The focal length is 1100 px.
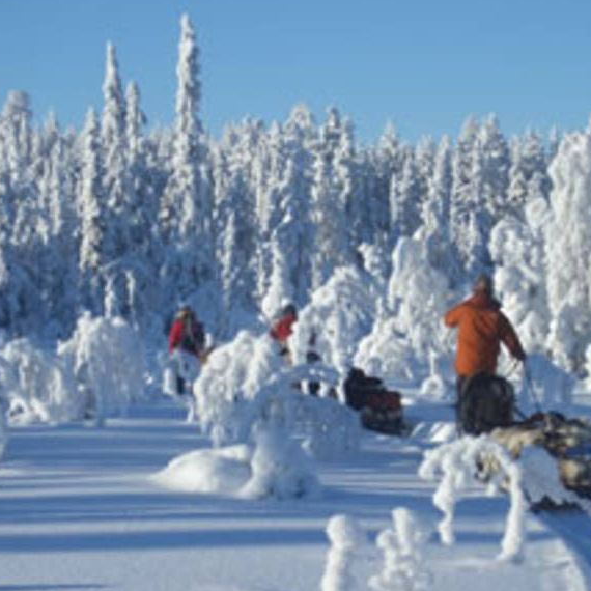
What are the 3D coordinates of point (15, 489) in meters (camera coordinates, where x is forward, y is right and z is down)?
(8.48, -2.16, 1.50)

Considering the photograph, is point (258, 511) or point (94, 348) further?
point (94, 348)

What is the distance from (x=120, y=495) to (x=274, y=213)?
53.3 m

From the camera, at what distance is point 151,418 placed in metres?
14.5

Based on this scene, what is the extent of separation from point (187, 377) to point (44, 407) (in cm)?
367

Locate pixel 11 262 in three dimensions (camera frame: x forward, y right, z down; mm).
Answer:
(51931, -13367, -1540)

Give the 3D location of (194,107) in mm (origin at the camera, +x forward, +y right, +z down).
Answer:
(56299, -5170, -9624)

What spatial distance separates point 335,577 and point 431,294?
27526 millimetres

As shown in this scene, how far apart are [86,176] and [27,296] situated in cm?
640

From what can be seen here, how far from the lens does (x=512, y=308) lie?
2791 centimetres

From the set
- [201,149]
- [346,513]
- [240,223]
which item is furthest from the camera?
[240,223]

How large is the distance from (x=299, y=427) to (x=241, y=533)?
385cm

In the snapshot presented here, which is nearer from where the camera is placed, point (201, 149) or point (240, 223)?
point (201, 149)

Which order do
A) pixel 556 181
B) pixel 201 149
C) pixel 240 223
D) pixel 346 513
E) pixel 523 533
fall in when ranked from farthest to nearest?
pixel 240 223, pixel 201 149, pixel 556 181, pixel 346 513, pixel 523 533

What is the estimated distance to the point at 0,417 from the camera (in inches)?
371

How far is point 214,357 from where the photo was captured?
38.5 feet

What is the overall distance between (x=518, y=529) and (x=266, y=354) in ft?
18.0

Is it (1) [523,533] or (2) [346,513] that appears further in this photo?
(2) [346,513]

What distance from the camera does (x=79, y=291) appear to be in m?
57.2

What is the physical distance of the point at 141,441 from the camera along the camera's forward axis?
11.8m

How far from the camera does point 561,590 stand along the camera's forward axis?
579 centimetres

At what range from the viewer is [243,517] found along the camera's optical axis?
7.29 m

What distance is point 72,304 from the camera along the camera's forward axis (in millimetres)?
57440
